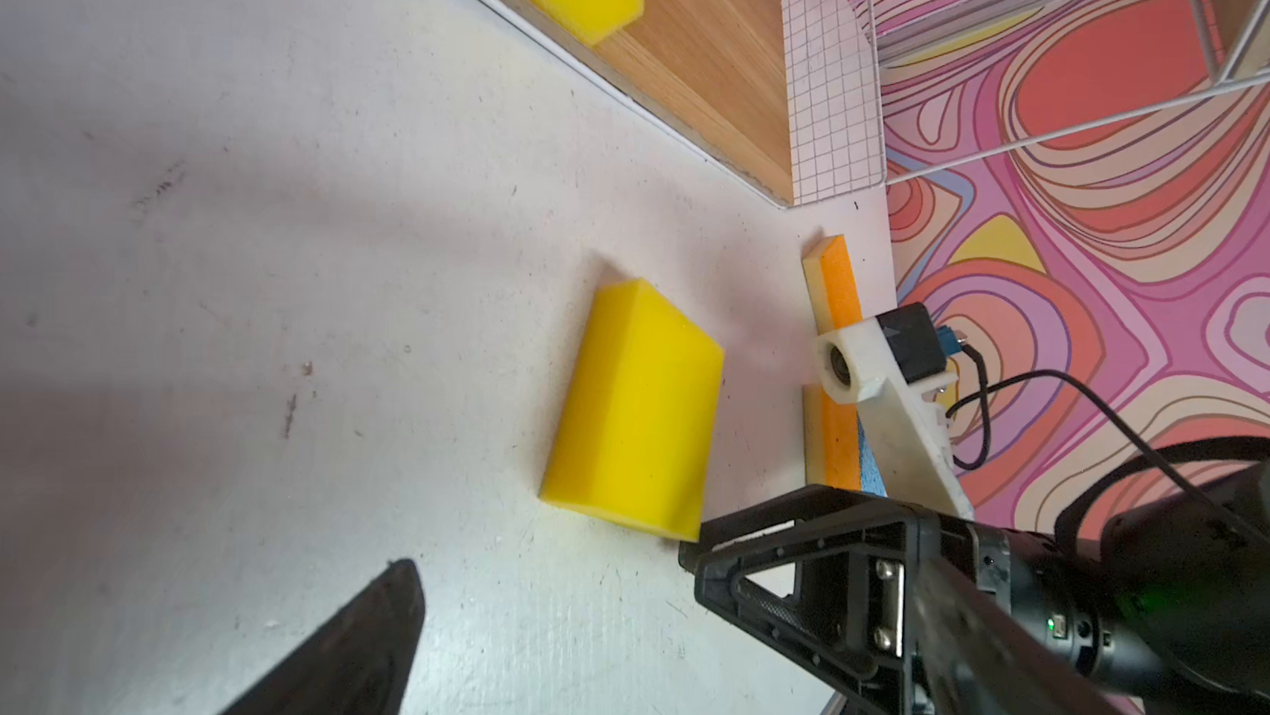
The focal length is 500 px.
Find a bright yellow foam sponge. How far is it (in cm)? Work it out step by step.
Pixel: (639, 411)
Edge pixels: (616, 522), (675, 307)
Apparent size = √((675 − 616)² + (522 − 307)²) = 223 px
True size ≈ 8.4 cm
Depth = focal length × true size / apparent size = 500 × 8.4 / 223 = 18.8 cm
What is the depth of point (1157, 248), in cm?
60.9
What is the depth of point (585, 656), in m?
0.191
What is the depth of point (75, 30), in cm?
10.3
